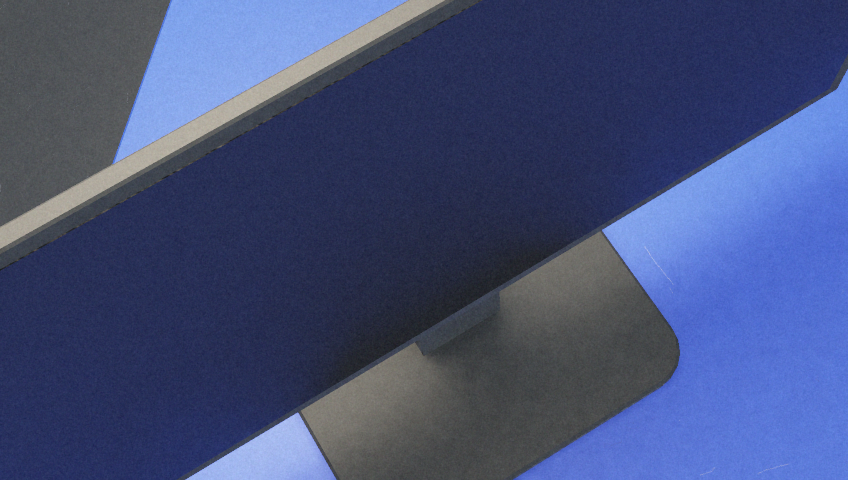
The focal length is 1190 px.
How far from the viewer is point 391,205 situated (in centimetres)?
47.9

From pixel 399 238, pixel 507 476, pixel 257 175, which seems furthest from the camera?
pixel 507 476

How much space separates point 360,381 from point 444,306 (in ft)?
0.39

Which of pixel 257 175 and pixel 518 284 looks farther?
pixel 518 284

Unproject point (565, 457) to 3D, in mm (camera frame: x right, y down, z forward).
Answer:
(84, 129, 710)

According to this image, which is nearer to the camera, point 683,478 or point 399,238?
point 399,238

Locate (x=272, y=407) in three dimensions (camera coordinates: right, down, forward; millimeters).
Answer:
(-78, 86, 615)

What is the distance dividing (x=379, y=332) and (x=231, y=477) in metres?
0.17

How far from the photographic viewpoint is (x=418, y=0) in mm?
371

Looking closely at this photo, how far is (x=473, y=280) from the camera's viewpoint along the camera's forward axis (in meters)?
0.62

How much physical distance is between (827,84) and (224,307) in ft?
1.26

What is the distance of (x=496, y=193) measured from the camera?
1.745ft

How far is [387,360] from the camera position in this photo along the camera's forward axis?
28.66 inches

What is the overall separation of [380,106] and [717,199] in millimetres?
412

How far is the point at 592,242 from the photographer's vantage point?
2.447ft

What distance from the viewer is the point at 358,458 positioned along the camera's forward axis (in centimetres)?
70.8

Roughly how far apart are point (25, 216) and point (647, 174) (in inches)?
14.37

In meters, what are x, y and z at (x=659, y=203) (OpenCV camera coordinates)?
(0.150, -0.023, 0.763)

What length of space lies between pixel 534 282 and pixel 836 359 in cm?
18.7

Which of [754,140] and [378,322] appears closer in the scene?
[378,322]

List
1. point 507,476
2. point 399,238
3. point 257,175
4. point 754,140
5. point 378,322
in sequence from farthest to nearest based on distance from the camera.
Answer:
point 754,140 → point 507,476 → point 378,322 → point 399,238 → point 257,175

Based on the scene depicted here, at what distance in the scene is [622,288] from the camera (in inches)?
28.90

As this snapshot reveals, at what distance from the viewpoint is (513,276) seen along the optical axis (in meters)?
0.65
